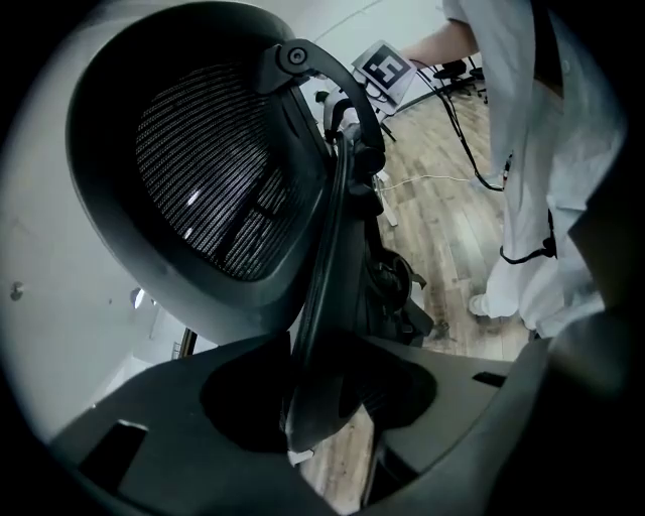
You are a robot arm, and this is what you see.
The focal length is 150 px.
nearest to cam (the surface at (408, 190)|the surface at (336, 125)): surface at (336, 125)
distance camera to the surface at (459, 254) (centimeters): 81
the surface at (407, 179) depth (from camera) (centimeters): 139
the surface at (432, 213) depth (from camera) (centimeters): 106
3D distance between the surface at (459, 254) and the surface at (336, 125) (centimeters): 108
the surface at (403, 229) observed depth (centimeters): 120
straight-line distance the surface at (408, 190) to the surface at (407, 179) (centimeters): 18
